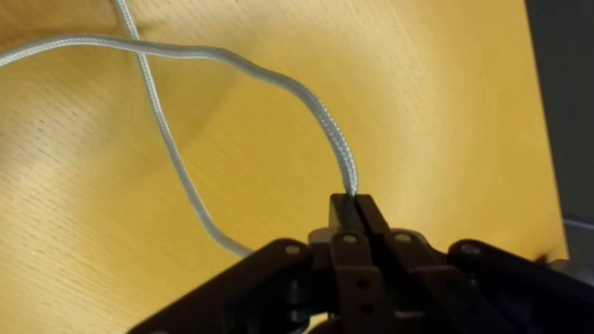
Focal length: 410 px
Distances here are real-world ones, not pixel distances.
Between the spot at x=481, y=76 and the spot at x=108, y=309, the distance is 41.9 cm.
In this image, the depth of the spot at x=88, y=200 is roughly 29.0 cm.
Looking at the spot at x=399, y=42 and the spot at x=481, y=76, the camera sits closer to the spot at x=399, y=42.
Along the camera's viewing axis, the spot at x=462, y=100 is 43.2 cm out.
For the spot at x=422, y=89 versus the spot at x=108, y=309, closer to the camera is the spot at x=108, y=309.
